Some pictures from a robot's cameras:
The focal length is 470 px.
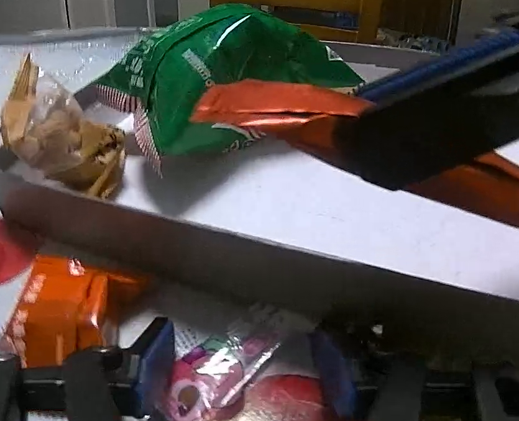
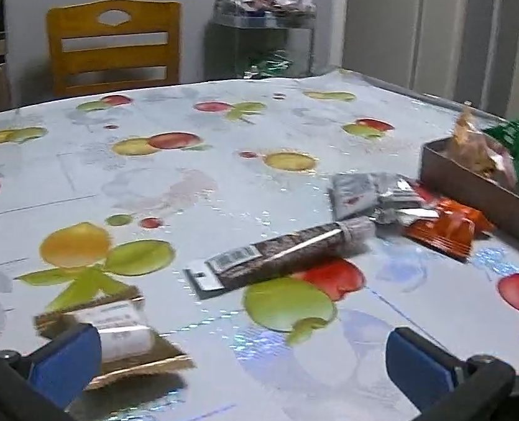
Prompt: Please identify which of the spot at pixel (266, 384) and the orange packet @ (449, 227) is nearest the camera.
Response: The spot at pixel (266, 384).

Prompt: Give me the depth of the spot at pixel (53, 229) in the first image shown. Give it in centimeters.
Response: 20.9 centimetres.

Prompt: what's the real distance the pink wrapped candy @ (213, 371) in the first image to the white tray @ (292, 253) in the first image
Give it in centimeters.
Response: 5.1 centimetres.

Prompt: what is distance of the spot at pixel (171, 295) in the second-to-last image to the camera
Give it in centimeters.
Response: 18.7 centimetres.

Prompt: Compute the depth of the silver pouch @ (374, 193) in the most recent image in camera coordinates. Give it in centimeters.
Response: 36.2 centimetres.

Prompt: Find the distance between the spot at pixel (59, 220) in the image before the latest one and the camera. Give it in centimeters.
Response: 20.1 centimetres.

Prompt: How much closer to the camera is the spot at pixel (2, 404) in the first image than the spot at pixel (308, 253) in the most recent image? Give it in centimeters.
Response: 23.8 centimetres.

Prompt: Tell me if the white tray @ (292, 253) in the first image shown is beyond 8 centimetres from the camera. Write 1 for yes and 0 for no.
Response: 1

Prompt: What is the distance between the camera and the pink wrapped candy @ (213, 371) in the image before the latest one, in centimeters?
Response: 15.6 centimetres.

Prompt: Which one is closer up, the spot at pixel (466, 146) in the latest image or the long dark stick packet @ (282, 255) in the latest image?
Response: The long dark stick packet @ (282, 255) in the latest image.

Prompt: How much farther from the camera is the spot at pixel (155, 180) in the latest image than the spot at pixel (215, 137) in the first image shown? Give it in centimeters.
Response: 19.6 centimetres.

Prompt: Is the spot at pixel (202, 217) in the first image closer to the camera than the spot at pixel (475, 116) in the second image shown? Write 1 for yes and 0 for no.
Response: 1

